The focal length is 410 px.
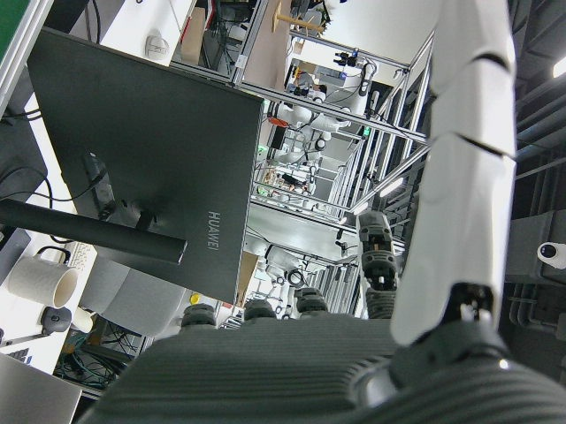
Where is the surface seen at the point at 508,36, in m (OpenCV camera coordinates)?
(0.070, -0.056, 0.128)

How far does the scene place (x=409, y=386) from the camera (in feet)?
0.266

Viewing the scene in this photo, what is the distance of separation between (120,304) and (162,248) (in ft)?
3.917

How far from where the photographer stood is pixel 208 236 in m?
0.694

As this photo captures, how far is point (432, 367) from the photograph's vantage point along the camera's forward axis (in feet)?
0.279

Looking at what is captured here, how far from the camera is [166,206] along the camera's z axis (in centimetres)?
65.6

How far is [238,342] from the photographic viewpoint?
0.359ft

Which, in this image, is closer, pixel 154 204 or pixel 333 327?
pixel 333 327

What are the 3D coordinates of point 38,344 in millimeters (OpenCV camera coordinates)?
(-570, 300, 948)

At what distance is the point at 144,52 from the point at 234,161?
26.74 inches

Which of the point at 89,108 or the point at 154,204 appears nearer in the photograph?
the point at 89,108

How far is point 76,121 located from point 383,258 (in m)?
0.513

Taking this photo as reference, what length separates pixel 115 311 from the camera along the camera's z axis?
1.660 m

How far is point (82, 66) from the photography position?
50.2 centimetres

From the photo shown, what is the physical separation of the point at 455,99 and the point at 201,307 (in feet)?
0.444

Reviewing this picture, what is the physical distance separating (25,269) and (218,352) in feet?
2.689

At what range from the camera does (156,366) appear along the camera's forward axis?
100mm

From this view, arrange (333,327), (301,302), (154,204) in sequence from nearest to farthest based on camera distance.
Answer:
(333,327), (301,302), (154,204)

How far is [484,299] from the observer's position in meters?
0.086

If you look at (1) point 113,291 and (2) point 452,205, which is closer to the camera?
(2) point 452,205

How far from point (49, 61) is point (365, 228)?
1.561 ft

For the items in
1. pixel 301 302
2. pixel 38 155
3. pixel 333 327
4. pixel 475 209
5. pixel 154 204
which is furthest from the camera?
pixel 38 155

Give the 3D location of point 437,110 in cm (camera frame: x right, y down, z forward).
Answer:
(3.8, -2.6, 10.1)
